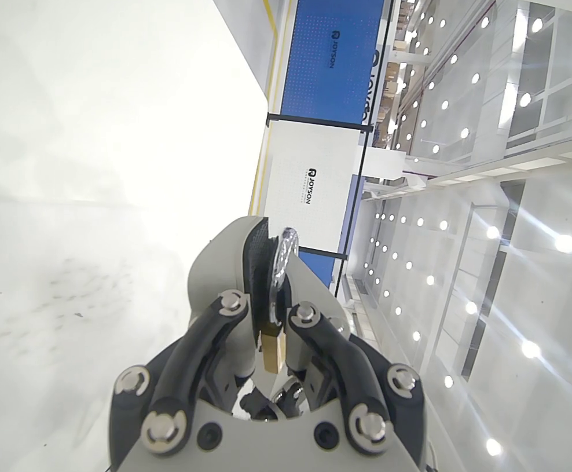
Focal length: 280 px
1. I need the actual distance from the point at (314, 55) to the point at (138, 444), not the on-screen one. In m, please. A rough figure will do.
around 3.87 m
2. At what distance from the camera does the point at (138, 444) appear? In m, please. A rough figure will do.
around 0.06 m
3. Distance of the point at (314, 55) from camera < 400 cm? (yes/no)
yes
